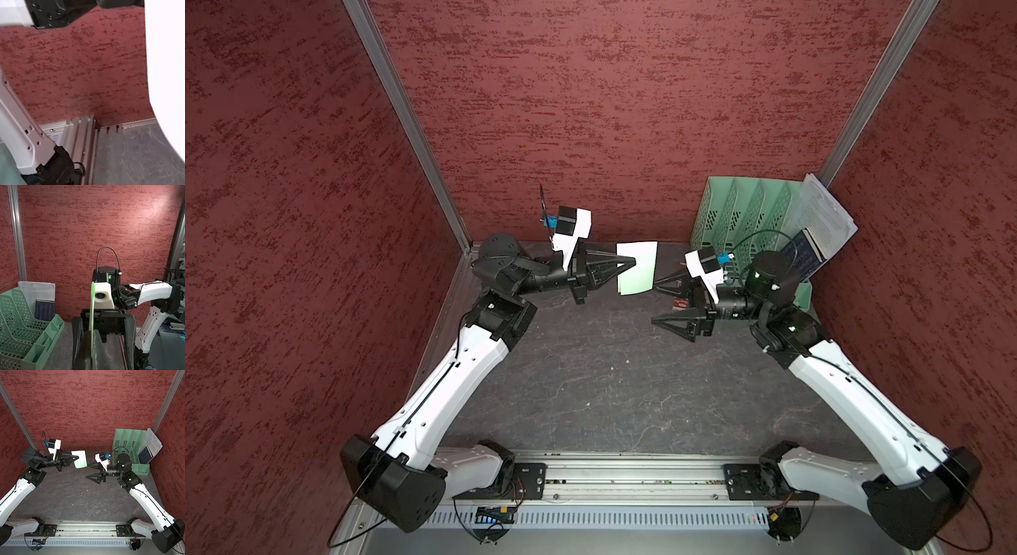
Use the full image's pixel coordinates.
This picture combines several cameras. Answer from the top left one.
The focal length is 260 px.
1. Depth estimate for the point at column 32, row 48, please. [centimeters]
76.3cm
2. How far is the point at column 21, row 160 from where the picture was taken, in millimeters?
497mm
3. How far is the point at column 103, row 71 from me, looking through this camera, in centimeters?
77.5cm
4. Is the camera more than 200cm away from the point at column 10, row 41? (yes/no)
No
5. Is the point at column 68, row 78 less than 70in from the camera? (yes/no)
Yes
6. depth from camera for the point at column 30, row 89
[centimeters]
83.3cm
